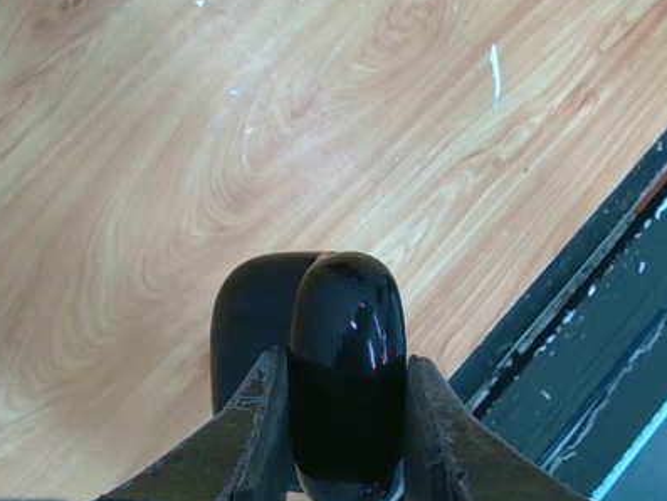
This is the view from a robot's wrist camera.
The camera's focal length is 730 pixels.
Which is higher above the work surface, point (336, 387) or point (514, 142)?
point (336, 387)
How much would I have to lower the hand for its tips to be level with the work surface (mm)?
about 201 millimetres
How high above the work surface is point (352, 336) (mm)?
about 213 millimetres
